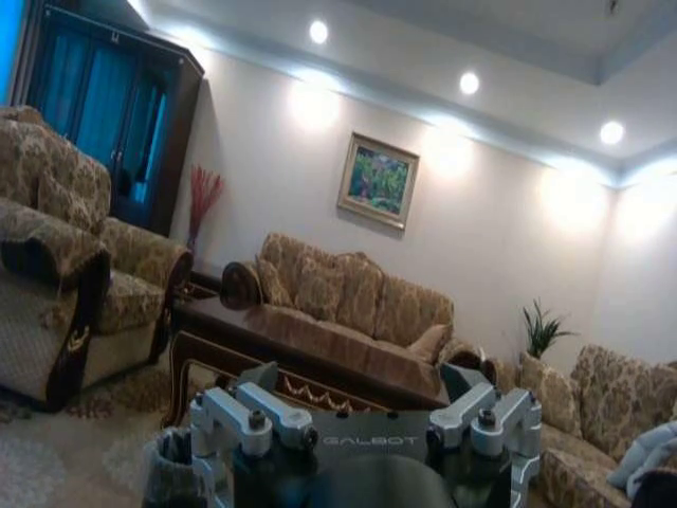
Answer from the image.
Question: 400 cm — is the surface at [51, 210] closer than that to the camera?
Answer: yes

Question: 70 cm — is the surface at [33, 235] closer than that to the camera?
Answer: no

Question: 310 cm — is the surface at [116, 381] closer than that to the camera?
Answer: yes

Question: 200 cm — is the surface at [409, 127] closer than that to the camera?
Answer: no

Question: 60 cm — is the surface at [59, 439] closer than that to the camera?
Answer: no

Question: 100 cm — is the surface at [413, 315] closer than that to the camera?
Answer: no

